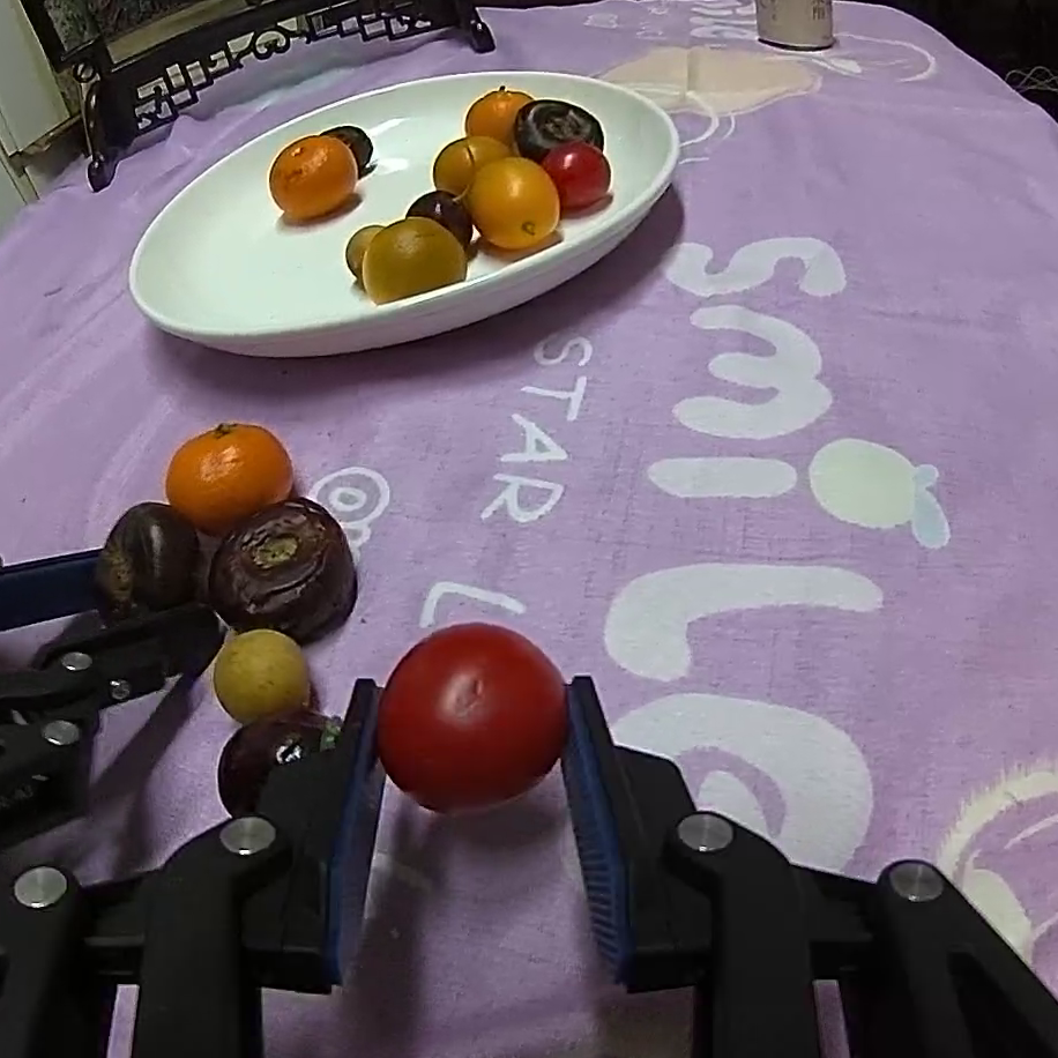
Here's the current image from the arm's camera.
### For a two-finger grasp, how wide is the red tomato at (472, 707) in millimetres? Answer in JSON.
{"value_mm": 29}

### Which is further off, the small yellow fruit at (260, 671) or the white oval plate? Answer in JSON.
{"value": "white oval plate"}

